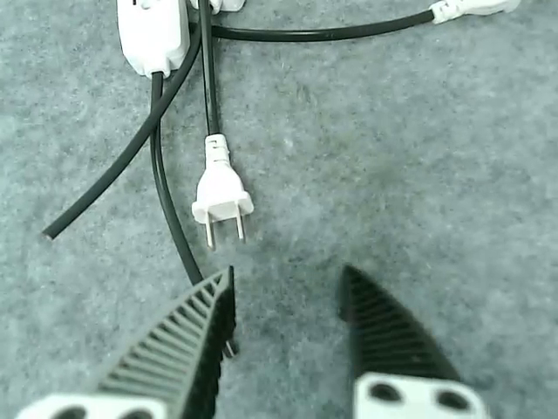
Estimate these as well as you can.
**Question:** How far is the white two-prong plug at pixel 222,196 away from point 139,203?
(A) 38 mm
(B) 79 mm
(C) 163 mm
**Answer:** A

**Question:** Quick check: how far is the white outlet socket at pixel 155,36 from point 346,57?
(A) 354 mm
(B) 165 mm
(C) 77 mm
**Answer:** C

**Question:** what depth is the white outlet socket at pixel 155,36 at
(A) 157 mm
(B) 284 mm
(C) 47 mm
(D) 86 mm
**Answer:** A

**Question:** Q: distance between point 433,200 and point 277,195?
(A) 35 mm
(B) 99 mm
(C) 59 mm
(D) 21 mm
**Answer:** C

